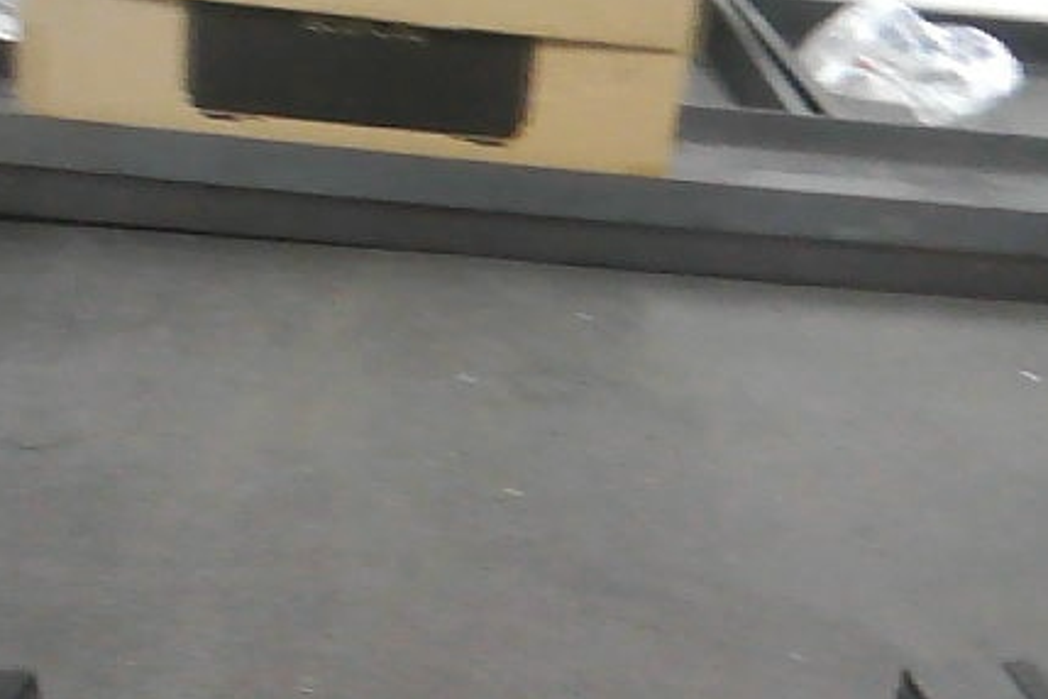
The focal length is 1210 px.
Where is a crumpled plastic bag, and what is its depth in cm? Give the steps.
Location: (905, 57)
Edge pixels: (795, 50), (1023, 75)
Span in the image = sqrt((1023 - 795)**2 + (75 - 50)**2) = 229 px
True span ~ 27.5 cm
Distance from the camera = focal length * true span / span in the image = 1210 * 27.5 / 229 = 145.3 cm
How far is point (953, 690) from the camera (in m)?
0.105
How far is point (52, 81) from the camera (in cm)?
81.5
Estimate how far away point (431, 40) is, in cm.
82.1
